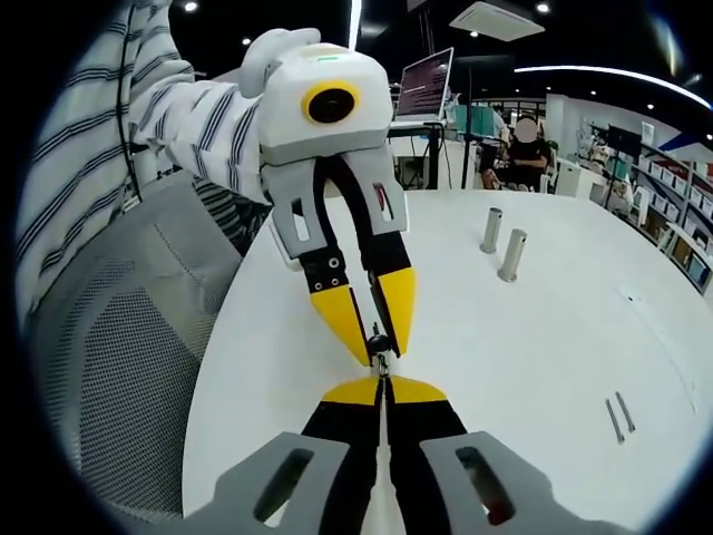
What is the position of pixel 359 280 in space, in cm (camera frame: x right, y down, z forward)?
(-1.5, 0.9, 27.9)

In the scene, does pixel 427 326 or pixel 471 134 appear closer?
pixel 427 326

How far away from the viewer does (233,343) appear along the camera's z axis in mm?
203

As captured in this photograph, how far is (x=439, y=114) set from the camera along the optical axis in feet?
1.65

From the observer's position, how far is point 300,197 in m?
0.13

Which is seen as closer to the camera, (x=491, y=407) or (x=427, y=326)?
(x=491, y=407)

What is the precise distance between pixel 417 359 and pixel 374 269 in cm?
10.3

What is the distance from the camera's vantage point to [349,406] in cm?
7.9

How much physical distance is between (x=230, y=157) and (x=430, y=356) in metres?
0.24

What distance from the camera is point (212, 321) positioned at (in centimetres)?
26.0

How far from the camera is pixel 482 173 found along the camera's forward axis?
1984mm

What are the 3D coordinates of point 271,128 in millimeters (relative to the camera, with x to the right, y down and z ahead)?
(-51, -72, 94)

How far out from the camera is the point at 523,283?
257 mm

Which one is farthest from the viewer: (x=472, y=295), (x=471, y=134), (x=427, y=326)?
(x=471, y=134)

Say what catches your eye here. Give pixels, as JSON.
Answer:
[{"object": "cotter", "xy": [381, 373]}]

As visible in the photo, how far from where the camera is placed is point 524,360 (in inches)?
6.72

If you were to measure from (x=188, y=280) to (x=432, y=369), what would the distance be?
0.31 metres

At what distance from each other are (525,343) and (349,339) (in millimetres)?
176
